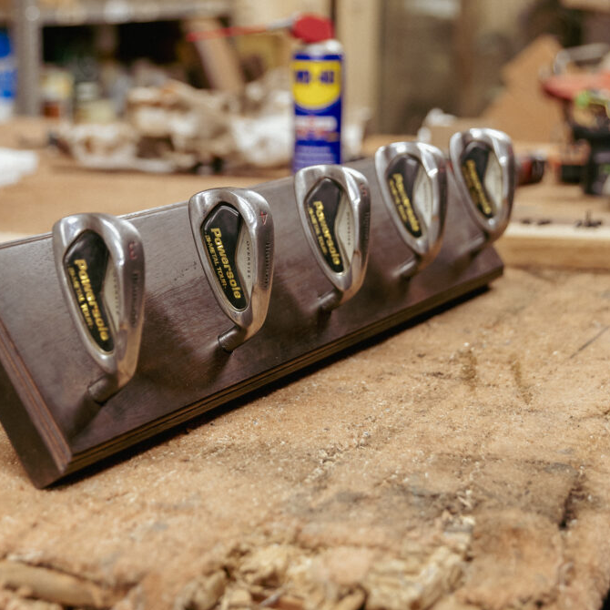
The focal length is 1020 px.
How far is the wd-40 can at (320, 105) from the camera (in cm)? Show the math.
Edges: (318, 42), (320, 164)
Actual size ≈ 16.3 cm
Apparent size = sqrt((320 - 318)^2 + (164 - 42)^2) = 122 px
Distance from the camera = focal length * actual size / apparent size = 1020 * 16.3 / 122 = 136.3 cm
